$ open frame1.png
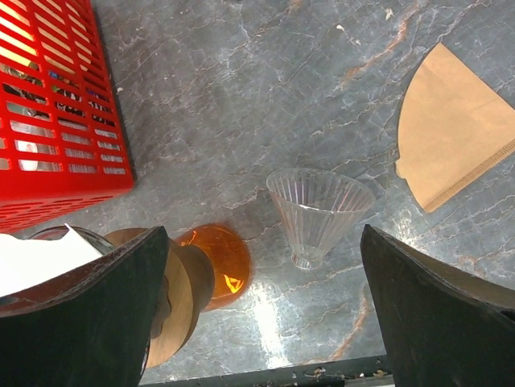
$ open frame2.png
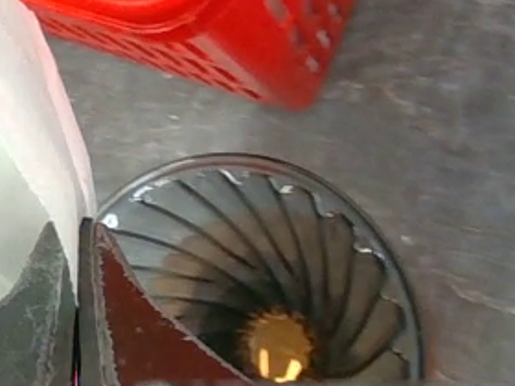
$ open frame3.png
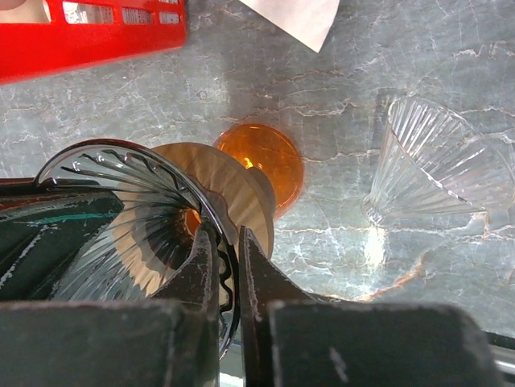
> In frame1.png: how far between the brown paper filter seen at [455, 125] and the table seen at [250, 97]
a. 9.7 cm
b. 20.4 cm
b
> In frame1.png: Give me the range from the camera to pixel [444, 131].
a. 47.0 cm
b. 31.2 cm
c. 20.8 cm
b
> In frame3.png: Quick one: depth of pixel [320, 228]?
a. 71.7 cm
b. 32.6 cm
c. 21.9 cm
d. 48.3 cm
b
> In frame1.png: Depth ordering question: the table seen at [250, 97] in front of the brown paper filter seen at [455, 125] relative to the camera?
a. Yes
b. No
b
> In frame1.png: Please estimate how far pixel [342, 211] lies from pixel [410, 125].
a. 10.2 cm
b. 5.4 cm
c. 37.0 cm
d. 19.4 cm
a
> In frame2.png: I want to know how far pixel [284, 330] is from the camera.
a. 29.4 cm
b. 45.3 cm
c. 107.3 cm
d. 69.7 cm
a
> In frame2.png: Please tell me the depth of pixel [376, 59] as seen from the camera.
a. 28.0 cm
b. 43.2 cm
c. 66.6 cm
b
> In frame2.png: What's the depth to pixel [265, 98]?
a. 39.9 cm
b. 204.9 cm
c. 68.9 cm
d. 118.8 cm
a
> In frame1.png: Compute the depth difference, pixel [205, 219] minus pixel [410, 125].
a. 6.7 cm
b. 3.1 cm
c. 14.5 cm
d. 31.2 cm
a
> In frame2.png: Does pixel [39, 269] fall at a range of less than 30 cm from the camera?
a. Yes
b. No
a
